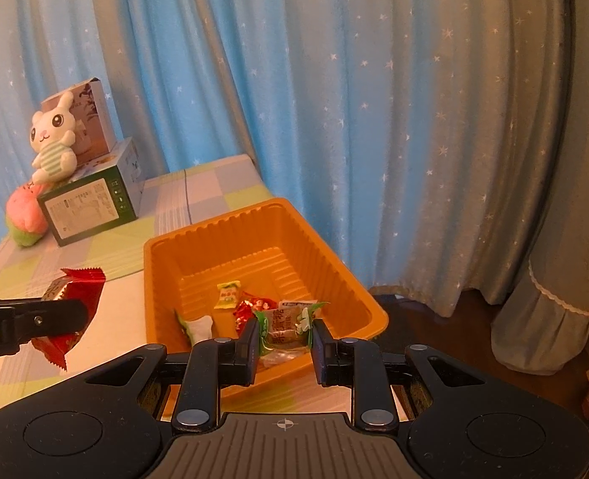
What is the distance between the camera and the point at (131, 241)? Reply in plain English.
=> Its depth is about 21.2 inches.
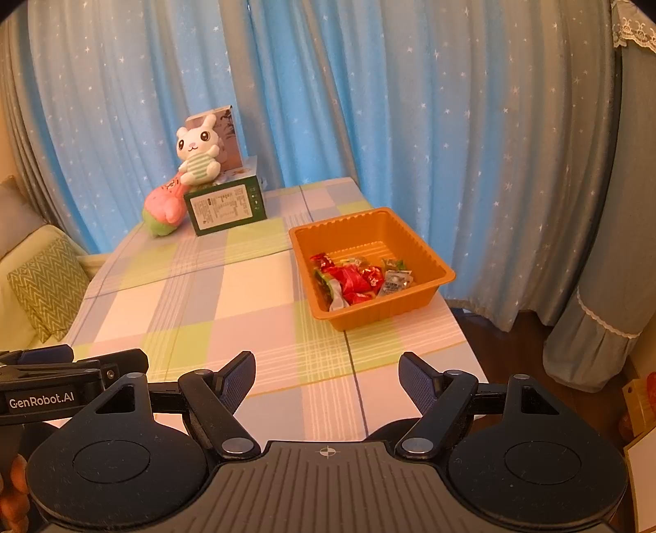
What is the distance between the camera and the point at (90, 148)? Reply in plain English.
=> Its depth is about 40.1 inches.
